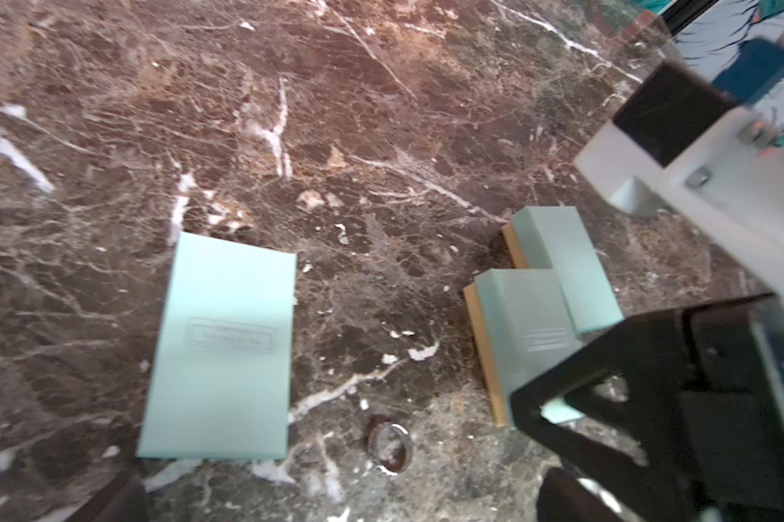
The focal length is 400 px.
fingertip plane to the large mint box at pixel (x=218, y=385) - 5.3 cm
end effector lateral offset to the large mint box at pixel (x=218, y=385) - 4.5 cm to the left
